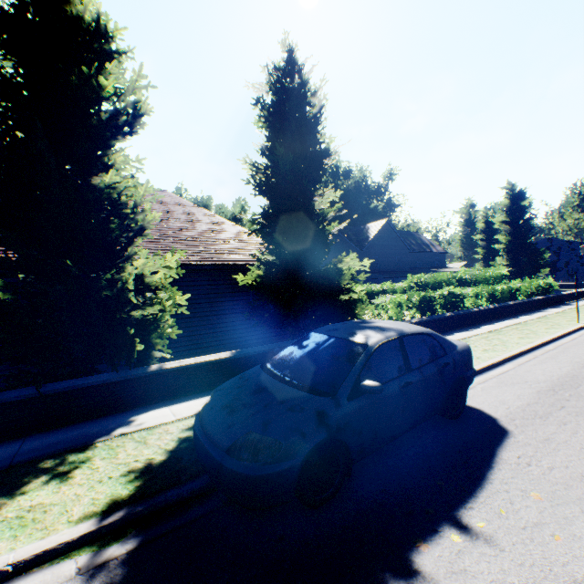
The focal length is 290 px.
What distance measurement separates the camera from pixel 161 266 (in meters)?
7.49

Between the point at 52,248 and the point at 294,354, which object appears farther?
the point at 52,248

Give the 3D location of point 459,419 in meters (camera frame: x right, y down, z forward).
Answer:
(2.82, 2.14, 4.92)

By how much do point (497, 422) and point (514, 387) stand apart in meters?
2.00

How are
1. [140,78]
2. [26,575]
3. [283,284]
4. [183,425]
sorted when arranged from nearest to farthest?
[26,575] → [183,425] → [140,78] → [283,284]

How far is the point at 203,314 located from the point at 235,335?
1.56 m

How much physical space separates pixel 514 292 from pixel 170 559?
73.4ft

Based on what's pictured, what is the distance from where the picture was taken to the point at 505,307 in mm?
16062

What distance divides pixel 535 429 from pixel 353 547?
3637mm

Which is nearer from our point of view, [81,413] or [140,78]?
[81,413]

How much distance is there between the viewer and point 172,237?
1162 cm

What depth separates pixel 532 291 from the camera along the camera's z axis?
19875 millimetres

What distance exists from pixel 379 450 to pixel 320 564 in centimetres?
193

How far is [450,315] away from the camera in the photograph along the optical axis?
42.3 ft

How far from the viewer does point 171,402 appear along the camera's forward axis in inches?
244

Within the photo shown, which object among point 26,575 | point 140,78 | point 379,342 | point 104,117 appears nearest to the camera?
point 26,575

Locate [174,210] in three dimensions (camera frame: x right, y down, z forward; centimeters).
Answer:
(-548, -382, 1366)

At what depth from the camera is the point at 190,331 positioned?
35.2ft

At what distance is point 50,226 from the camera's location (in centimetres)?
566

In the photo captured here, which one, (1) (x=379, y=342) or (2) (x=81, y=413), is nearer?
(1) (x=379, y=342)

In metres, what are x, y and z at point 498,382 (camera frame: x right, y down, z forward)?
(4.60, 2.02, 6.50)

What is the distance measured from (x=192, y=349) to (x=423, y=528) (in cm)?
938

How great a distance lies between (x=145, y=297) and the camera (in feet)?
23.0
